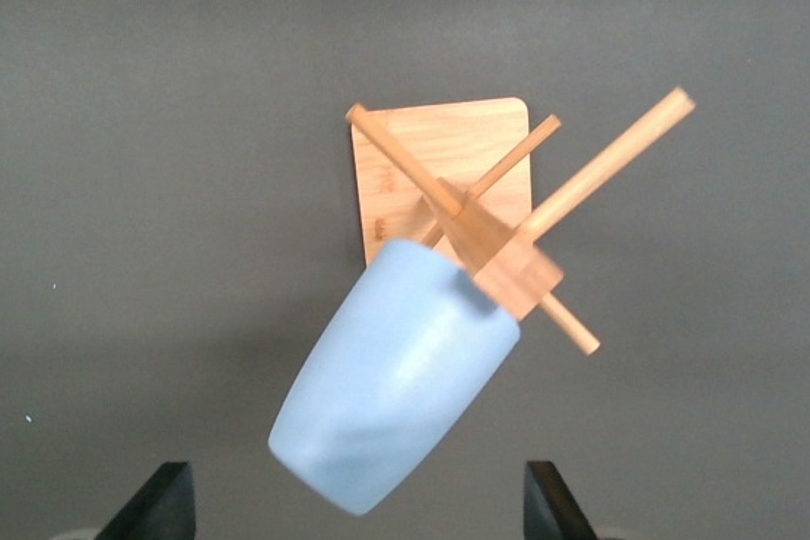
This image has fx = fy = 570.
The light-blue cup: how wide?
=> The light-blue cup: about 6.8 cm.
Give the true size of the light-blue cup along its longest axis.
=> Maybe 10.8 cm.
In this picture, how far from the camera is the light-blue cup?
=> That's 23.0 cm.
